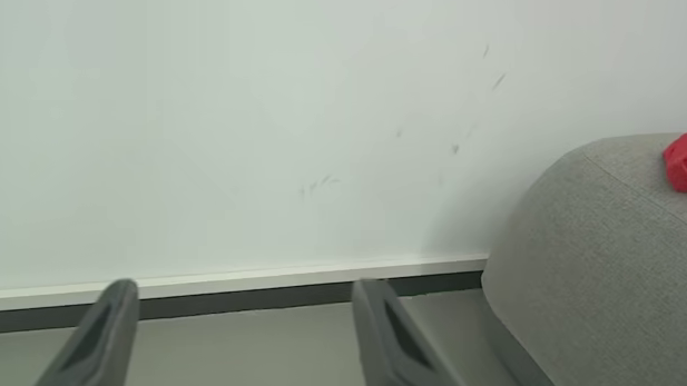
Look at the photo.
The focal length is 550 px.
(1) Which of the two, pixel (135, 23) or pixel (399, 111), is further from the camera?
Solution: pixel (399, 111)
(2) Which is farther from the spot the photo was taken from, pixel (394, 56) or pixel (6, 166)?
Solution: pixel (394, 56)
(3) What's the distance to pixel (206, 230) from the camera position (mm)? Just the number.
Solution: 676
(4) Checking: how far is pixel (206, 230) from pixel (664, 235) (mm)? Just the number.
Solution: 486
(5) I wonder if pixel (664, 235) is further away from the camera than pixel (465, 249). Return a boolean.
Solution: false
(6) Work out how far pixel (465, 249) is from pixel (6, 166). Use mm. Just the number.
Solution: 654
